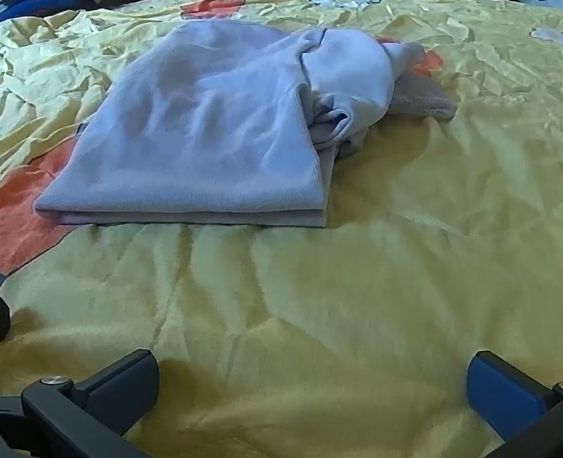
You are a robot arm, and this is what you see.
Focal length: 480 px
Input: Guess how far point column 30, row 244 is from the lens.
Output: 0.212 m.
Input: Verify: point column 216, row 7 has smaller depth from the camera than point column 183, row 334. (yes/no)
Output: No.
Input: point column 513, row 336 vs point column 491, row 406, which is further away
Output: Point column 513, row 336.
